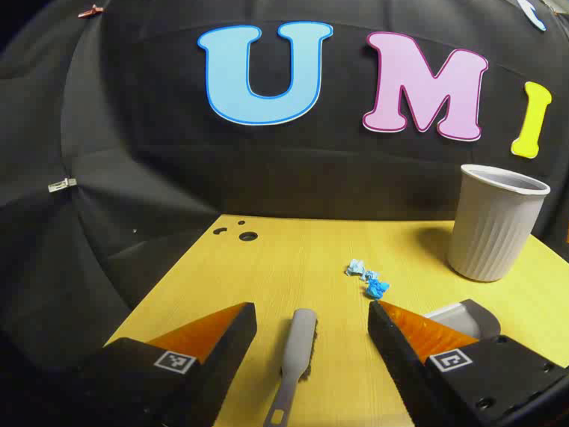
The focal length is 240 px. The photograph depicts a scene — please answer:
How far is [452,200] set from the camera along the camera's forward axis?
1.956 feet

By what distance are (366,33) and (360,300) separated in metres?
0.665

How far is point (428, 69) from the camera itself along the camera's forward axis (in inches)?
15.24

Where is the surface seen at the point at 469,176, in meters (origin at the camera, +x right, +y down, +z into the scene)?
(0.365, -0.078, 0.364)

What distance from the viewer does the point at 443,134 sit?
0.483 metres

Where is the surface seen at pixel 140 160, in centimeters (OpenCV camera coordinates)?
(-45.7, -17.7, 63.9)

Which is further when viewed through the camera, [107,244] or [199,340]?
[107,244]

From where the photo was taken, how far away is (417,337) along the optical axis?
0.095 m

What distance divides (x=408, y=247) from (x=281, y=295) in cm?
35.7

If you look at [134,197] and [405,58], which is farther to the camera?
[134,197]

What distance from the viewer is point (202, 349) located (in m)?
0.095

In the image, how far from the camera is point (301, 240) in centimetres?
62.7

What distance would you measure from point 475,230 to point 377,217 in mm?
336

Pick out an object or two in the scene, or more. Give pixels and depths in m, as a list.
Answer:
- small grey broom (292, 365): 0.249 m
- yellow desktop (281, 261): 0.545 m

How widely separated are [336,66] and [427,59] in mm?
226

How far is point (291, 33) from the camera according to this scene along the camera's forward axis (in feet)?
1.321

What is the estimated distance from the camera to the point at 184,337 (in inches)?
4.12

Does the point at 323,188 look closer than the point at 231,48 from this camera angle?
No
